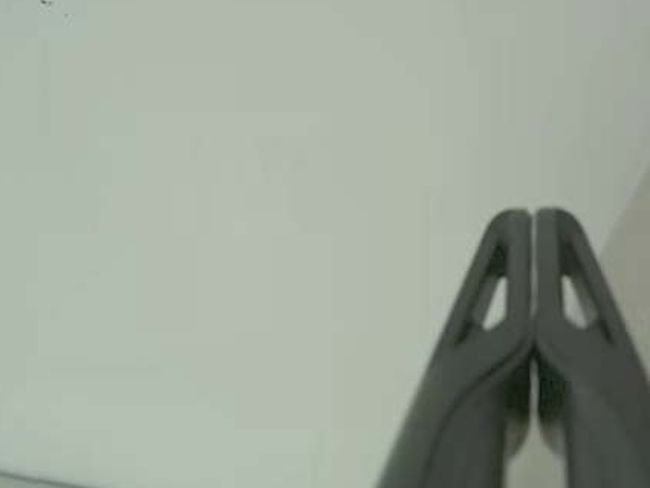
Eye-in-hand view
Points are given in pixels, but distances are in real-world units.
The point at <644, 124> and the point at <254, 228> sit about 41 cm from each other.
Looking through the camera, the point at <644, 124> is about 62 cm away.
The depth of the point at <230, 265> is 86 cm.
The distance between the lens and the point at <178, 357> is 97 cm.
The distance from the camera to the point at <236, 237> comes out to 83 cm.
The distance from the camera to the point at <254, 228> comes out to 82 cm.
